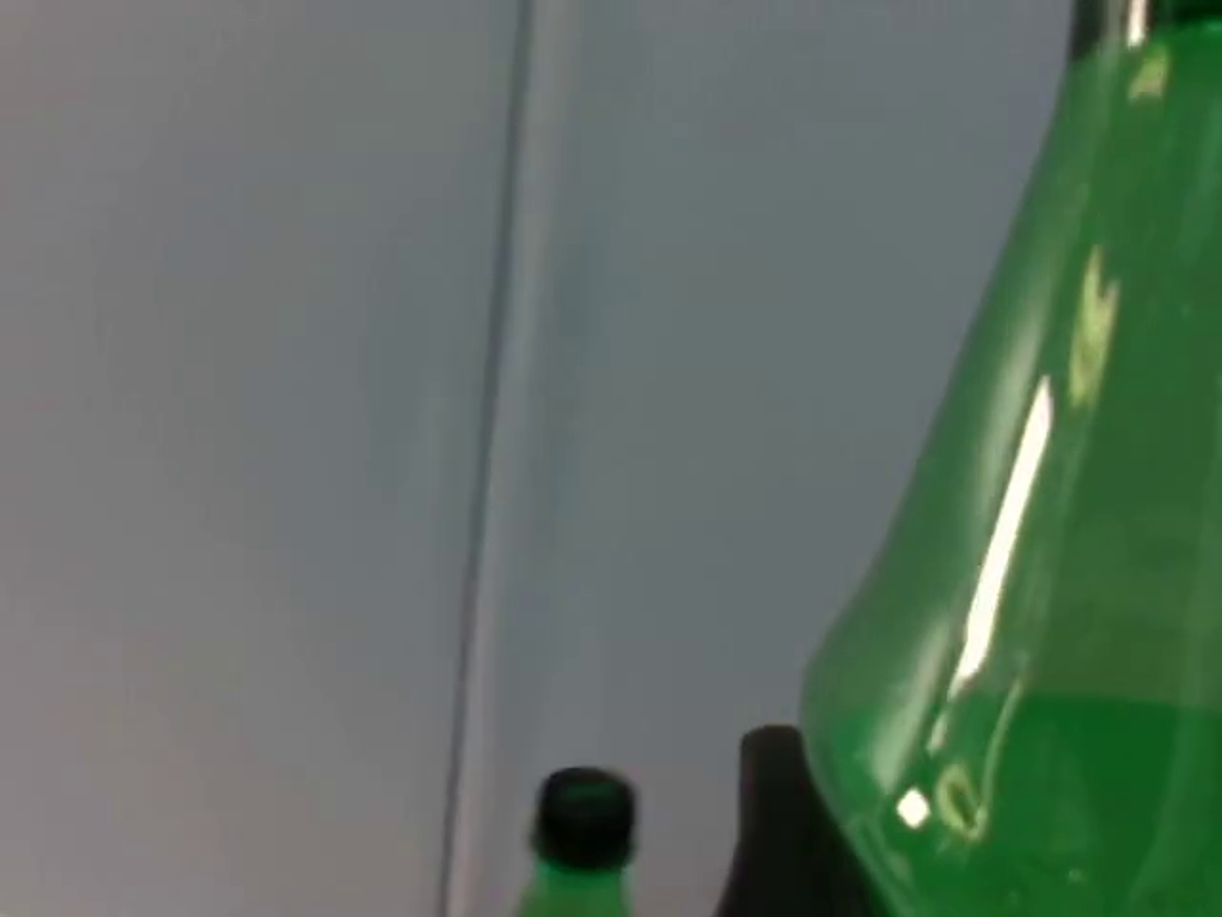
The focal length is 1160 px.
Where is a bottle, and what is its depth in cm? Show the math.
Location: (587, 807)
Opposite edges: (534, 841), (633, 847)
Size in the image = sqrt((633 - 534)^2 + (847 - 841)^2) = 99 px
Actual size: about 2.9 cm
Distance = focal length * actual size / size in the image = 1160 * 2.9 / 99 = 34.0 cm
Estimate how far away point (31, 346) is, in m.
0.539
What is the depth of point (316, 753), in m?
0.542
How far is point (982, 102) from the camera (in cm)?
38.6
